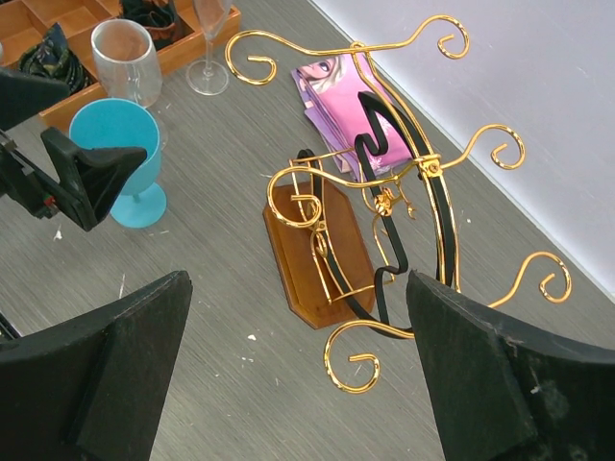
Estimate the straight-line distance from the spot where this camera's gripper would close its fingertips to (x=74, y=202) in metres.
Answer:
0.20

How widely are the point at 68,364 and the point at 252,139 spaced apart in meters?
0.55

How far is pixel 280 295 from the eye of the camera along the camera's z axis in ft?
1.72

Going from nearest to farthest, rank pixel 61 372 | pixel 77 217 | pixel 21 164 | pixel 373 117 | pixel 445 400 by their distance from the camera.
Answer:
pixel 61 372
pixel 445 400
pixel 21 164
pixel 77 217
pixel 373 117

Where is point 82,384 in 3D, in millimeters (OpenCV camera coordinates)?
(-46, 31, 78)

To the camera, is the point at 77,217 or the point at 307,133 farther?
the point at 307,133

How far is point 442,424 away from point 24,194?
0.940 ft

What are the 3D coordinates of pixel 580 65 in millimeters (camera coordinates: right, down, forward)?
(386, -235, 518)

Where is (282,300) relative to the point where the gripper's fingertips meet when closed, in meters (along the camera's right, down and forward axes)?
(-0.026, 0.073, 0.374)

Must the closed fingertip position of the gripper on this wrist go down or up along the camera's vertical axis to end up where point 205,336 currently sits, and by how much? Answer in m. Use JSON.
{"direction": "down", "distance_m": 0.113}

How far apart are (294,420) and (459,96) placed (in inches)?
23.37

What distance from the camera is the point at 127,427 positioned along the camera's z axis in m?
0.10

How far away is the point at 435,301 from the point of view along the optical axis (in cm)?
11.8

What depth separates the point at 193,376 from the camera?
1.522 feet

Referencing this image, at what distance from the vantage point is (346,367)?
51.6 cm

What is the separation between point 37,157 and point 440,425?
57.6 cm

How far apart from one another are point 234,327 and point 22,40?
20.46 inches

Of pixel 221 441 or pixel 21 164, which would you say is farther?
pixel 221 441

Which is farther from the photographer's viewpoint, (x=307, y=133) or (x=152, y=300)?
(x=307, y=133)

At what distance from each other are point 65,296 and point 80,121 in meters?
0.22

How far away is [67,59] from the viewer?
484mm

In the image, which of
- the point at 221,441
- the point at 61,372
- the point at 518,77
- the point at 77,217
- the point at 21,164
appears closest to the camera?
the point at 61,372

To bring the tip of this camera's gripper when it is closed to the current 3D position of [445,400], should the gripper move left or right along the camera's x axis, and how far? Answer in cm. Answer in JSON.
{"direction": "right", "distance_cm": 4.4}

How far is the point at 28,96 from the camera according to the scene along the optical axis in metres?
0.31

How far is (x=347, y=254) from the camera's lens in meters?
0.56

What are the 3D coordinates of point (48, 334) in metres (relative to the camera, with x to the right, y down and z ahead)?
(-0.058, 0.023, 0.085)

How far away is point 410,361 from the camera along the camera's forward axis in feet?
1.78
